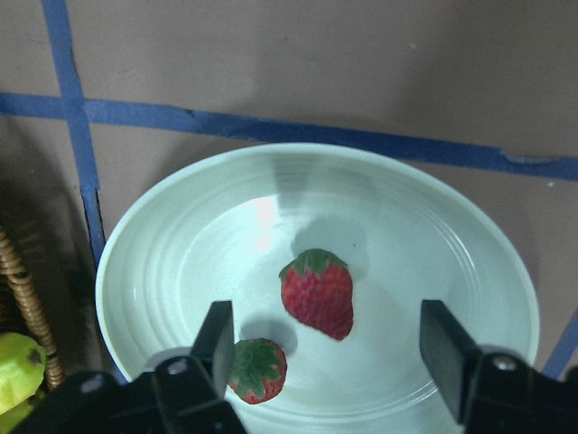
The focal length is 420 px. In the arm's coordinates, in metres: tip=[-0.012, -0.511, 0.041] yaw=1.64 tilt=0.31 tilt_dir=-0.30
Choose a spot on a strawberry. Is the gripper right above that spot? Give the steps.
Strawberry: at (316, 279)
Going straight down, the gripper lands at: (329, 284)
Offset right in the picture ≈ -0.006 m
Offset up in the picture ≈ 0.001 m
Picture right, in the arm's axes = (cos(yaw), sin(yaw)) = (cos(1.64), sin(1.64)) = (-0.069, 0.998)
Picture up, in the arm's axes = (-sin(yaw), cos(yaw)) = (-0.998, -0.069)
Move = offset right * picture right + offset up * picture up = -0.006 * (-0.069, 0.998) + 0.001 * (-0.998, -0.069) = (-0.001, -0.006) m
Target = tip + move = (-0.012, -0.511) + (-0.001, -0.006) = (-0.013, -0.517) m
Length of the move = sqrt((-0.001)^2 + (-0.006)^2) = 0.006 m
Lined up (within 0.02 m)? 0.006 < 0.02, so yes
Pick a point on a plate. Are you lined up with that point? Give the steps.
Plate: at (211, 234)
Going straight down, the gripper lands at: (329, 284)
Offset right in the picture ≈ -0.054 m
Offset up in the picture ≈ 0.014 m
Picture right, in the arm's axes = (cos(yaw), sin(yaw)) = (cos(1.64), sin(1.64)) = (-0.069, 0.998)
Picture up, in the arm's axes = (-sin(yaw), cos(yaw)) = (-0.998, -0.069)
Move = offset right * picture right + offset up * picture up = -0.054 * (-0.069, 0.998) + 0.014 * (-0.998, -0.069) = (-0.010, -0.055) m
Target = tip + move = (-0.012, -0.511) + (-0.010, -0.055) = (-0.022, -0.566) m
Length of the move = sqrt((-0.010)^2 + (-0.055)^2) = 0.056 m
Lined up (within 0.02 m)? 0.056 >= 0.02, so no
